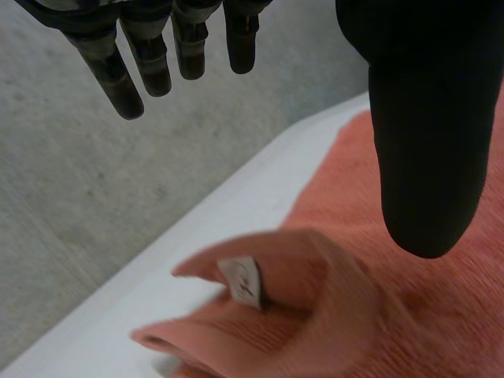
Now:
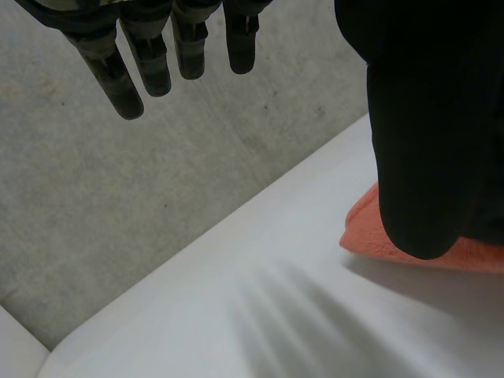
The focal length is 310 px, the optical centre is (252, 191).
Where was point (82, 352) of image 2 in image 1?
out of view
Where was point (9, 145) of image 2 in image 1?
out of view
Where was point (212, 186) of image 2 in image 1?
[10, 303]
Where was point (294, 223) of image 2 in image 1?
[91, 357]
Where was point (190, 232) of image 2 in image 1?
out of view
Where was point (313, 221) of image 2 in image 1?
[109, 355]
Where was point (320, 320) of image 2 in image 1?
out of view
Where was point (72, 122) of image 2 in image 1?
out of view
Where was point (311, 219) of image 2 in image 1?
[110, 350]
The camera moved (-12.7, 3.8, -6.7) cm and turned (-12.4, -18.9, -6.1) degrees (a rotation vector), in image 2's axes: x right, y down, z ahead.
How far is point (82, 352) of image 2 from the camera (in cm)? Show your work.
In image 1: out of view, so can't triangulate
Estimated depth ≈ 51.1 cm
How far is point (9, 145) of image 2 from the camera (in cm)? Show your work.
In image 1: out of view, so can't triangulate
Estimated depth ≈ 57.1 cm
